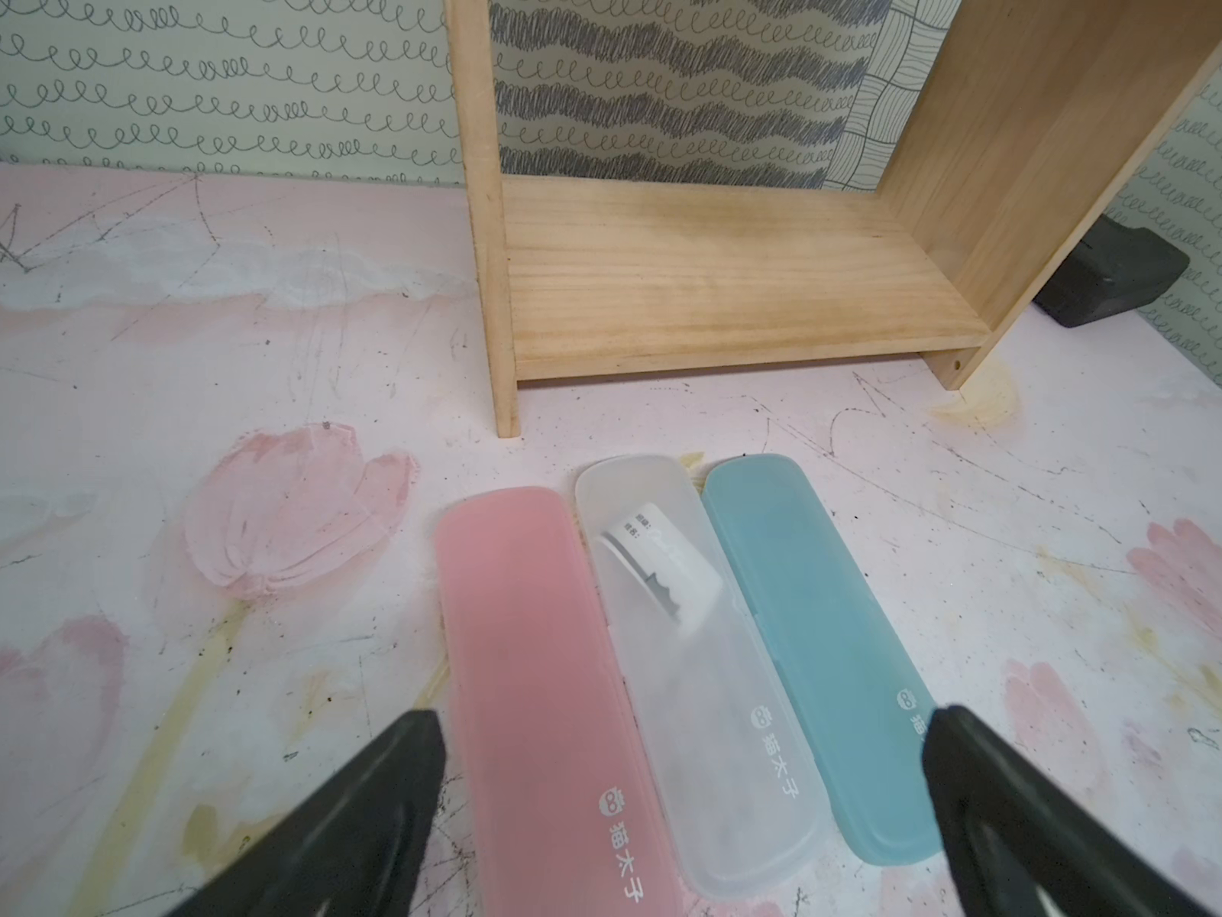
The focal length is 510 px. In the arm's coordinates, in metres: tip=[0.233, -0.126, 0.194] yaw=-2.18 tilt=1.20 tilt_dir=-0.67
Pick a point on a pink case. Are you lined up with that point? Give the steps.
Pink case: at (564, 804)
Going straight down, the gripper lands at: (619, 847)
Gap right in the image ≈ -0.026 m
Gap up in the image ≈ 0.014 m
Image right, in the arm's axes = (cos(yaw), sin(yaw)) = (cos(-2.18), sin(-2.18)) = (-0.572, -0.820)
Image up, in the arm's axes = (-sin(yaw), cos(yaw)) = (0.820, -0.572)
Move = gap right × image right + gap up × image up = -0.026 × (-0.572, -0.820) + 0.014 × (0.820, -0.572) = (0.026, 0.013) m
Goal = tip + move = (0.233, -0.126) + (0.026, 0.013) = (0.259, -0.113) m
Length of the move = √(0.026² + 0.013²) = 0.029 m
Lined up (within 0.02 m)? 0.029 ≥ 0.02, so no
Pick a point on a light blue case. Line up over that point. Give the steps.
Light blue case: at (848, 673)
Going straight down, the gripper lands at: (619, 847)
Gap right in the image ≈ 0.116 m
Gap up in the image ≈ 0.072 m
Image right, in the arm's axes = (cos(yaw), sin(yaw)) = (cos(-2.18), sin(-2.18)) = (-0.572, -0.820)
Image up, in the arm's axes = (-sin(yaw), cos(yaw)) = (0.820, -0.572)
Move = gap right × image right + gap up × image up = 0.116 × (-0.572, -0.820) + 0.072 × (0.820, -0.572) = (-0.007, -0.136) m
Goal = tip + move = (0.233, -0.126) + (-0.007, -0.136) = (0.226, -0.262) m
Length of the move = √((-0.007)² + (-0.136)²) = 0.136 m
Lined up before the move (within 0.02 m)? 0.136 ≥ 0.02, so no
